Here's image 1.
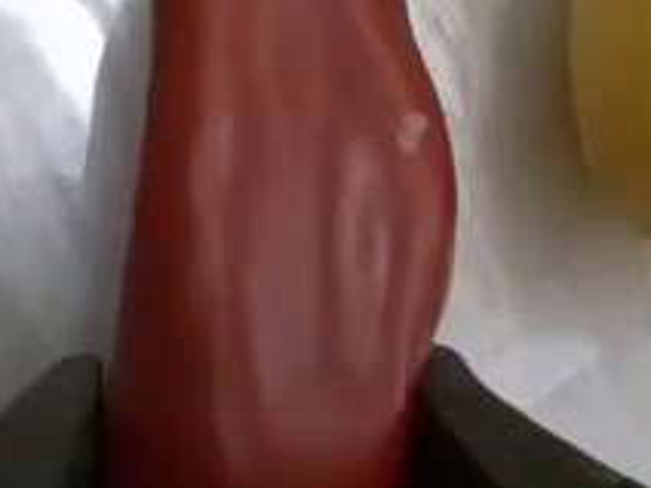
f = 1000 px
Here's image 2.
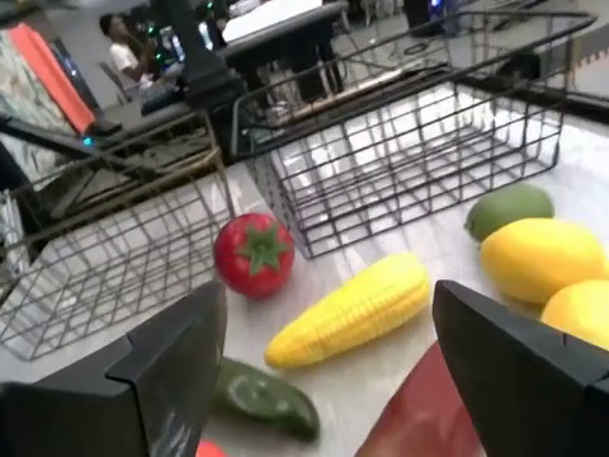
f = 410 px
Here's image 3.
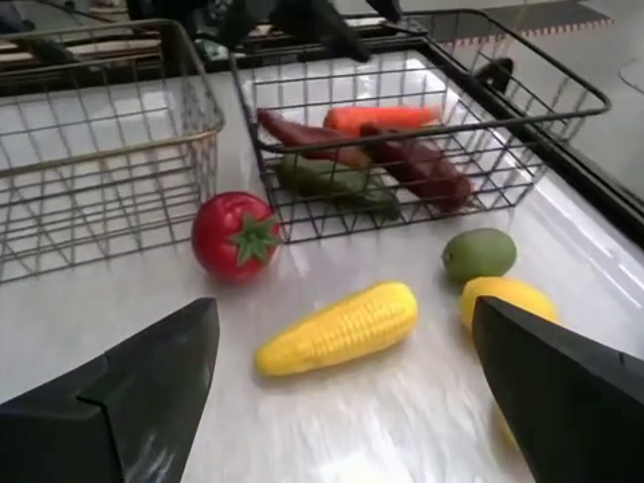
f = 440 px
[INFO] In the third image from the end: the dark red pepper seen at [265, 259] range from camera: 9.1 centimeters
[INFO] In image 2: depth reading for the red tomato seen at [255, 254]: 33.1 centimeters
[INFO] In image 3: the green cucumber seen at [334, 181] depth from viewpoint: 40.5 centimeters
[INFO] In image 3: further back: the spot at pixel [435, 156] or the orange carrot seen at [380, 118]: the orange carrot seen at [380, 118]
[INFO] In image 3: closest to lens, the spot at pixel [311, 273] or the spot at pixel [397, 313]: the spot at pixel [397, 313]
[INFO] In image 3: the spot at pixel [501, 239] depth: 35.5 centimeters
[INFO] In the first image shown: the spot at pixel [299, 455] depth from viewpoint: 8.8 centimeters
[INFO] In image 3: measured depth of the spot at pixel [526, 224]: 42.8 centimeters
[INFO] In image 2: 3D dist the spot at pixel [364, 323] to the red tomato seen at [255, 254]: 11.0 centimeters
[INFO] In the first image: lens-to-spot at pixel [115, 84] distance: 12.6 centimeters
